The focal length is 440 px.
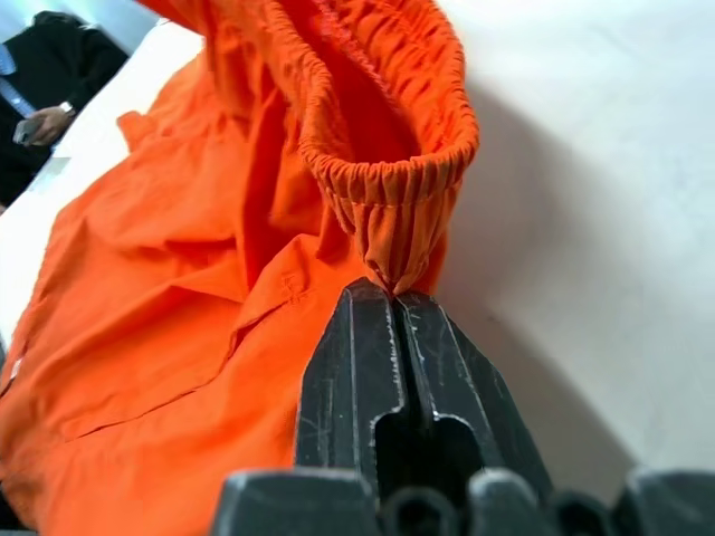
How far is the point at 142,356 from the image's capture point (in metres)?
0.187

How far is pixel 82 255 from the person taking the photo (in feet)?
0.898

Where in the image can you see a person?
[46,57]

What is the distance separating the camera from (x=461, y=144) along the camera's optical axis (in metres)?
0.073

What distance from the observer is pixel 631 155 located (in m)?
0.127

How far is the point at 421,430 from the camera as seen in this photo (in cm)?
6.1

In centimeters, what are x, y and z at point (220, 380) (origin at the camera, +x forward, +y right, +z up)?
(14.5, -4.4, -3.7)

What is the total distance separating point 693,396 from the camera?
89 mm

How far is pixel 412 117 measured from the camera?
100 millimetres

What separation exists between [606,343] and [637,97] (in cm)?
8.5

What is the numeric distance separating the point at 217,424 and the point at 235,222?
0.254 ft

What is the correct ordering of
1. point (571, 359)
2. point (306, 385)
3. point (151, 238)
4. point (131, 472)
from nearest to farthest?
point (306, 385)
point (571, 359)
point (131, 472)
point (151, 238)

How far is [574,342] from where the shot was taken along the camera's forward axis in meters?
0.106

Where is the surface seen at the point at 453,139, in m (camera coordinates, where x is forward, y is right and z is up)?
(0.080, 0.018, 0.023)

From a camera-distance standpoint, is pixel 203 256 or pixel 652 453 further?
pixel 203 256

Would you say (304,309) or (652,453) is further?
(304,309)

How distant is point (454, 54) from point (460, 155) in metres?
0.035
